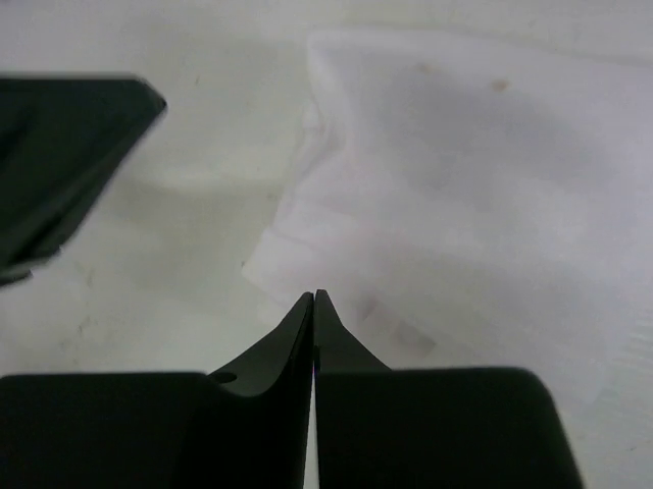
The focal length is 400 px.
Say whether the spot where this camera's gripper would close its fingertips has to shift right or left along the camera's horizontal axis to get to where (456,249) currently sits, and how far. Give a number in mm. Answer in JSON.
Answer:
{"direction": "right", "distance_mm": 66}

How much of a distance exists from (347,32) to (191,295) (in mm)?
193

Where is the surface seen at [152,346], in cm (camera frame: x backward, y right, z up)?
(-29.9, -13.2, -7.4)

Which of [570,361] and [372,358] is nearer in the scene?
[372,358]

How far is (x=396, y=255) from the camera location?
0.676ft

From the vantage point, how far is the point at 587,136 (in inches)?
6.50

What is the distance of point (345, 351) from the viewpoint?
9.0cm

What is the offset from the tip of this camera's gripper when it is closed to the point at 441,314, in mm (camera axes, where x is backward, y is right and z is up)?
(-47, 60, -13)

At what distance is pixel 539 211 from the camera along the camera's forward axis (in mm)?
175

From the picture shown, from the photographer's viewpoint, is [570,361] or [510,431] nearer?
[510,431]

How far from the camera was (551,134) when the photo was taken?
171 millimetres

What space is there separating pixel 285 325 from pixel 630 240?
144 mm

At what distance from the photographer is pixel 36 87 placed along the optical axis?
0.12 meters

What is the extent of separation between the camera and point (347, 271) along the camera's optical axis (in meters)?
0.22

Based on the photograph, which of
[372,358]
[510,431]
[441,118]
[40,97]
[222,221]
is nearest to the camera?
[510,431]

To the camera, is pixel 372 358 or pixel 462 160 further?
pixel 462 160

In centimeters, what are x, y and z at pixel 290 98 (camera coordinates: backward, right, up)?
(-23.4, -2.2, 8.8)

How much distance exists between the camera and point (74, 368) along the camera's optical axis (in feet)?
1.15

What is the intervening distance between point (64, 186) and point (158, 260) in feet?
0.52

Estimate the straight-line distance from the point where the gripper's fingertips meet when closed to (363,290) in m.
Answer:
0.07

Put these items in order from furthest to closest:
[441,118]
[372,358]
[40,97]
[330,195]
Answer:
1. [330,195]
2. [441,118]
3. [40,97]
4. [372,358]

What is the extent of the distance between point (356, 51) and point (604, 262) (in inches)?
6.16

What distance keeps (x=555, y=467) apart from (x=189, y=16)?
0.32 m

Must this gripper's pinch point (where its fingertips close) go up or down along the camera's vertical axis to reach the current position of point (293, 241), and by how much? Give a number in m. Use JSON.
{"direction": "up", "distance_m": 0.023}

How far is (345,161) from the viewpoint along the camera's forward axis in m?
0.22

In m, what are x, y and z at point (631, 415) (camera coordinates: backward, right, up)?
(-0.161, 0.123, -0.068)

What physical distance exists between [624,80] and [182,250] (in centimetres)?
26.1
